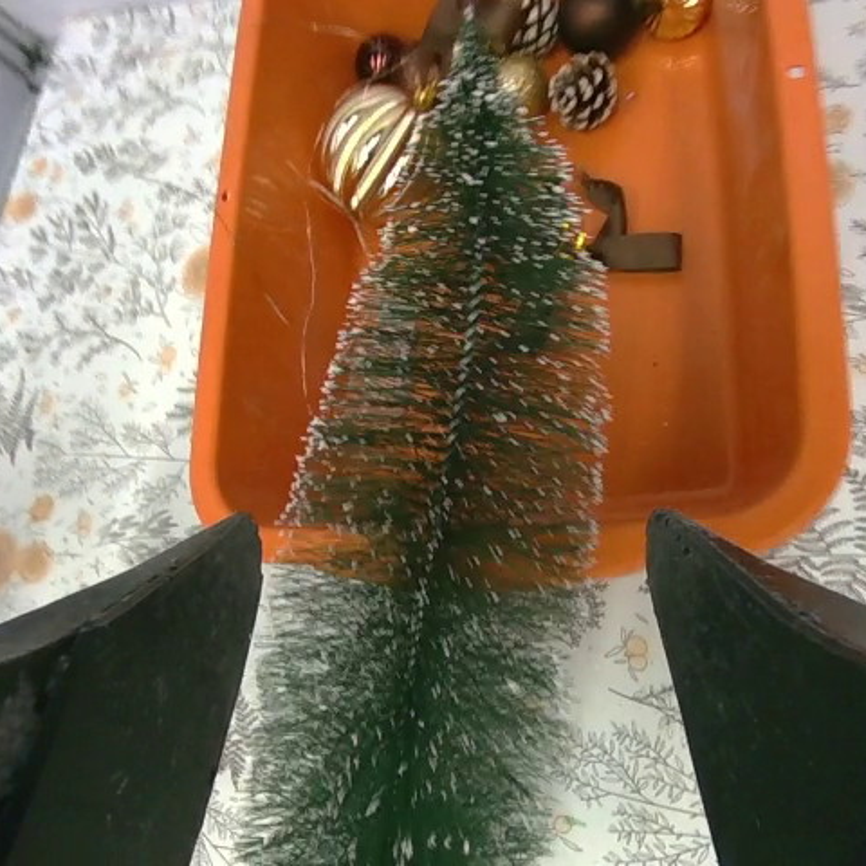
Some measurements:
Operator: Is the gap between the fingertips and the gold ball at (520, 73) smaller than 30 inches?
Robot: Yep.
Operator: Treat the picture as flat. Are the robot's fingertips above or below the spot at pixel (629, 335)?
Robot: Below.
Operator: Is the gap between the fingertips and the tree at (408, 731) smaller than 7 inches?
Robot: Yep.
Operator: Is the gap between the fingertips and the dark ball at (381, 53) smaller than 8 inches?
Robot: Nope.
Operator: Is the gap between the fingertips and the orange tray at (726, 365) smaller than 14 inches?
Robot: Yep.
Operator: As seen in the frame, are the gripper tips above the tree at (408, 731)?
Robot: Yep.
